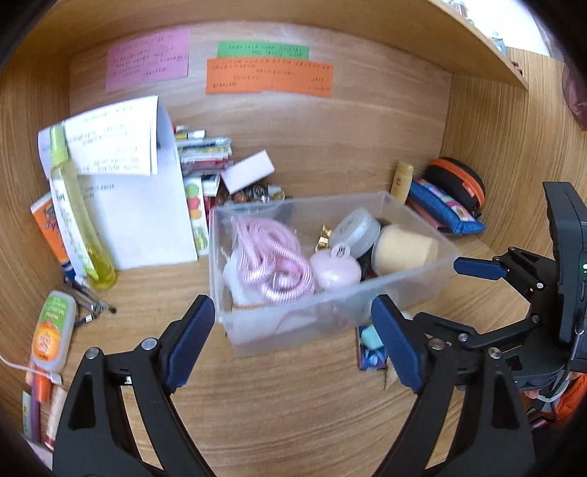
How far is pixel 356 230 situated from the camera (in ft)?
0.799

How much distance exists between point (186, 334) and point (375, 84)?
1.497 feet

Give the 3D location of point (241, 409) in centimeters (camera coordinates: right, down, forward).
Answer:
(-4.2, 14.0, 14.0)

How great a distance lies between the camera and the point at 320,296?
0.516 ft

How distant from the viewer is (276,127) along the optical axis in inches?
13.44

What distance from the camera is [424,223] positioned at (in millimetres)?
251

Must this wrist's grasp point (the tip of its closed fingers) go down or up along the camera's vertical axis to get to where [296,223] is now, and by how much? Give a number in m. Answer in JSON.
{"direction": "up", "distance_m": 0.054}

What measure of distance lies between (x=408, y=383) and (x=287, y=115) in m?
0.376

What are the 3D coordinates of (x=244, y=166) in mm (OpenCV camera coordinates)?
(-68, -97, 295)

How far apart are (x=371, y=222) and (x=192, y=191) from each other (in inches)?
8.48

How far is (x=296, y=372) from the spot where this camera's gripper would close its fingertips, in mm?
96

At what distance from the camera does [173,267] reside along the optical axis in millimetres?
272

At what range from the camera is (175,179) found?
22.1cm

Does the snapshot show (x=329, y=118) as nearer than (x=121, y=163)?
No

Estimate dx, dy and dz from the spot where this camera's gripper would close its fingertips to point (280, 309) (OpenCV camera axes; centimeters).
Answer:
(-0.8, 1.4, 1.6)

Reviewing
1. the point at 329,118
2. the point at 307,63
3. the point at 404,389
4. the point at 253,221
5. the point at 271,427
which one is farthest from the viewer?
the point at 329,118

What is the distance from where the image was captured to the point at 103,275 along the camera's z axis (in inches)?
8.42

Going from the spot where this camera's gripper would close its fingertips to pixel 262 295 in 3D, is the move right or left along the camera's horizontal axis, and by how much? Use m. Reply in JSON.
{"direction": "left", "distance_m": 0.025}

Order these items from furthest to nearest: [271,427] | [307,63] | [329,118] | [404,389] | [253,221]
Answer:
[329,118] → [307,63] → [253,221] → [404,389] → [271,427]

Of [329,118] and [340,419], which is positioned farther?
[329,118]

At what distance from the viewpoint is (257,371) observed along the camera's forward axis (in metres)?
0.172

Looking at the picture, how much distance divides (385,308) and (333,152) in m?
0.353

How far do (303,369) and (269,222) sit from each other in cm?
16.2

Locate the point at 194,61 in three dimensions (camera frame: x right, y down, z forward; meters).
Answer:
(-0.149, -0.265, 0.238)

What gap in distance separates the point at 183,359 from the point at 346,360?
162 millimetres

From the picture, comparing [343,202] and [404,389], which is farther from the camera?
[343,202]

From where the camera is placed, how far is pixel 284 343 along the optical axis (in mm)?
188
